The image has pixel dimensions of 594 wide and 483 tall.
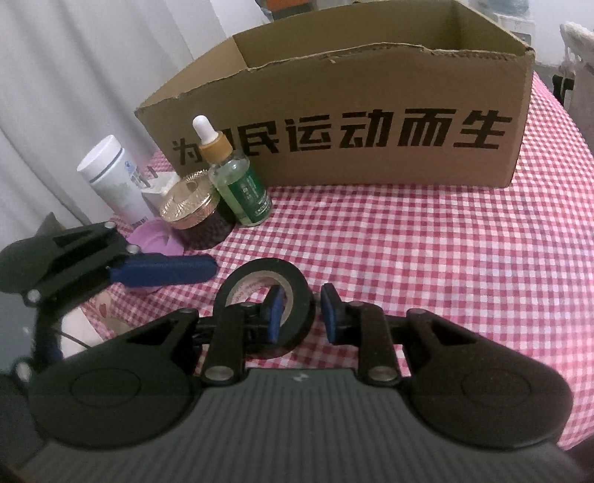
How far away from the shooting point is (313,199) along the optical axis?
0.741 ft

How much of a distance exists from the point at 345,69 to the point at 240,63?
0.918 feet

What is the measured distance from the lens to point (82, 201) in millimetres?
966

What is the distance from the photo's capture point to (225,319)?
3.38 inches

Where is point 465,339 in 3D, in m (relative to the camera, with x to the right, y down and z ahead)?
(0.047, 0.030, 0.068)

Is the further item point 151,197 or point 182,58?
point 182,58

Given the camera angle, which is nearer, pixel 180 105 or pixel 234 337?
pixel 234 337

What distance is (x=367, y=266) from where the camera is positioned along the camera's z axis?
0.588 feet

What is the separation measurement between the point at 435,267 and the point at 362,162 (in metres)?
0.092

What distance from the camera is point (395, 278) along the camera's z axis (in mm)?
169

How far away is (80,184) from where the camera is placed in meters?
0.940

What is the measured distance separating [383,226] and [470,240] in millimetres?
64

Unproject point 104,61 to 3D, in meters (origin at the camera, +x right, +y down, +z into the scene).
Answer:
(-0.961, -0.836, 0.845)

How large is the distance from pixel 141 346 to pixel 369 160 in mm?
184

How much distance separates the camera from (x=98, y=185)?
198mm

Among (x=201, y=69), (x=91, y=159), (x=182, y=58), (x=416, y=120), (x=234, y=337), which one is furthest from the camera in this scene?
(x=182, y=58)

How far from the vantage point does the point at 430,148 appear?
169 mm

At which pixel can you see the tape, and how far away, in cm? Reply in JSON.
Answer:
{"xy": [300, 296], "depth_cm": 14.4}
